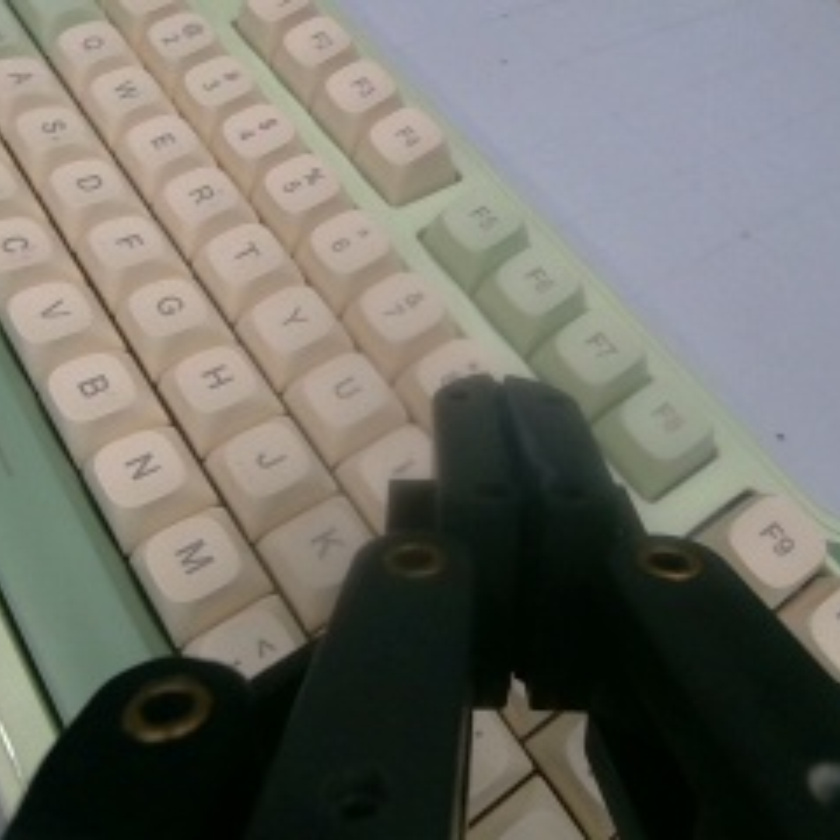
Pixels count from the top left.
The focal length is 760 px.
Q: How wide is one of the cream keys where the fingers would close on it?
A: about 1.6 cm
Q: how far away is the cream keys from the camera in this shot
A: about 13.9 cm
